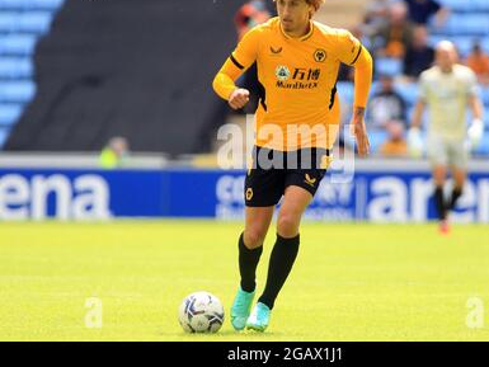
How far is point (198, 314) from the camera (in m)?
9.383
